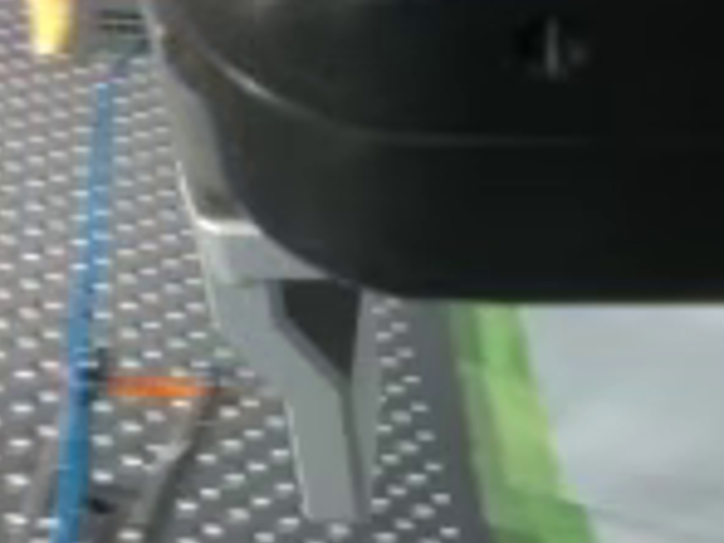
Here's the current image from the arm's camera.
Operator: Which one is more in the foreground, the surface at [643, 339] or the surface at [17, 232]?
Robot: the surface at [17, 232]
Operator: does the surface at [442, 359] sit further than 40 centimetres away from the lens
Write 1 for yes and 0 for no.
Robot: 1
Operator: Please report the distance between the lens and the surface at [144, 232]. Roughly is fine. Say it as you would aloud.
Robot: seventy centimetres
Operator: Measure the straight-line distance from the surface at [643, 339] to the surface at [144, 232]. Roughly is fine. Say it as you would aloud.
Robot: twenty-eight centimetres
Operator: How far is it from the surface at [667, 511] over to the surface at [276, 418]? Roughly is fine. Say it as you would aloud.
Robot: nineteen centimetres
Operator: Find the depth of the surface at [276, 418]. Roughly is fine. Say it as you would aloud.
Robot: sixty-two centimetres
